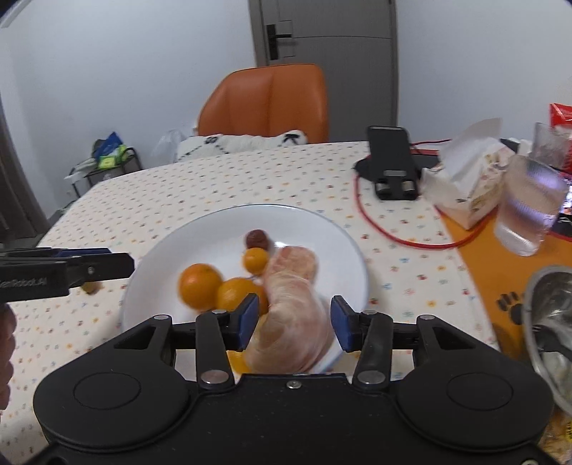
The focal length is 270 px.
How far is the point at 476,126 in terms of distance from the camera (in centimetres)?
25.5

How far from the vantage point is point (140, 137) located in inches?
64.75

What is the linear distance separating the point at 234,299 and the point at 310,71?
2.309 feet

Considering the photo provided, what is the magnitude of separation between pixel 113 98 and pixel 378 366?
2.176 metres

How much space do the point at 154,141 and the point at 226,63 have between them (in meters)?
0.778

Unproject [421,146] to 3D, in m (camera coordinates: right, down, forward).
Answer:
(0.271, -0.193, 0.501)

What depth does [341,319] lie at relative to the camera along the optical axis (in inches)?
4.18

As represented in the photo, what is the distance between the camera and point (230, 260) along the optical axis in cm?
26.8

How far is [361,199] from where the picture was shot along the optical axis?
344 millimetres

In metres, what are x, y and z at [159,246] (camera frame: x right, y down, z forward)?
(-0.137, 0.010, 0.247)

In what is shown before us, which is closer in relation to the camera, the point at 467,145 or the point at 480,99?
the point at 467,145

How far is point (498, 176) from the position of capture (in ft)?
0.825

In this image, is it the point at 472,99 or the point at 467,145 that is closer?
the point at 467,145

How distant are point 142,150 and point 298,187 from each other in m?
1.852

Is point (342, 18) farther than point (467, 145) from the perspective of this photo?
Yes

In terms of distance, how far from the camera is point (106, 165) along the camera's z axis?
1.516m

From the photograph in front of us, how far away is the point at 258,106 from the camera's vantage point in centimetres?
78.5

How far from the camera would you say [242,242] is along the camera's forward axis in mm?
277

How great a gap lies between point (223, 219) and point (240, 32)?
5.194 ft

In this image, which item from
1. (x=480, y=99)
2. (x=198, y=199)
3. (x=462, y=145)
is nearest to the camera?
(x=462, y=145)

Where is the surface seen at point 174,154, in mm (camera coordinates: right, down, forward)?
(-754, -515, 1512)

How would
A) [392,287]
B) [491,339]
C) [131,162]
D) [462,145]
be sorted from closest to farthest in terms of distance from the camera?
[491,339], [392,287], [462,145], [131,162]

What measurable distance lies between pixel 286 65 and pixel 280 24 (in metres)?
0.874
